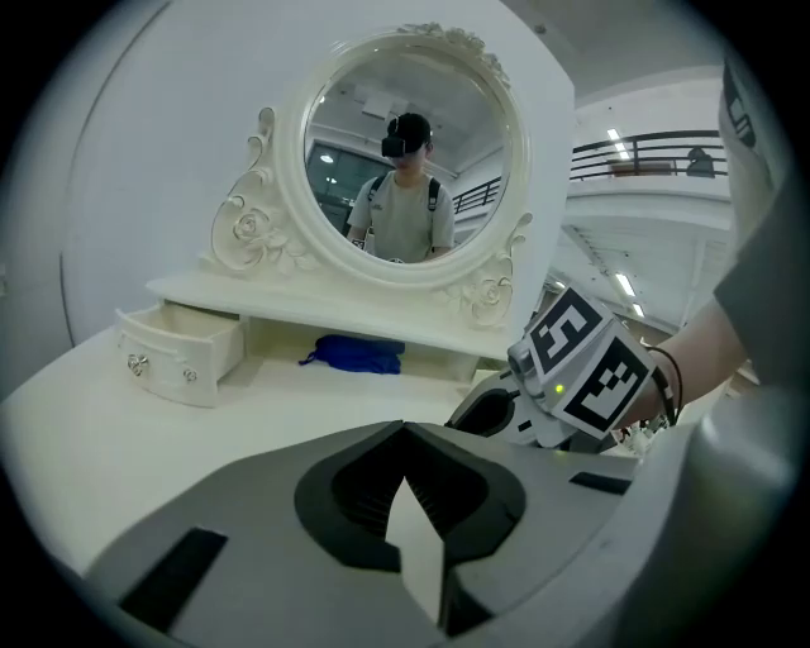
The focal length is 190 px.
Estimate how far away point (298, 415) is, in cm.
18.7
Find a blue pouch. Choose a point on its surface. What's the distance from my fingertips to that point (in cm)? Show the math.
Where the fingertips would meet: at (418, 410), depth ≈ 11.0 cm
Blue pouch: at (355, 355), depth ≈ 31.7 cm
Ahead = object depth − fingertip depth = 31.7 − 11.0 = 20.7 cm
Right of the fingertips ≈ -9.3 cm
Down from the fingertips ≈ 0.2 cm
Total distance = √(ahead² + right² + down²) = √(20.7² + (-9.3)² + 0.2²) = 22.7 cm
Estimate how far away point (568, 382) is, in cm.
8.5
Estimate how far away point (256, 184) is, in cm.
23.2
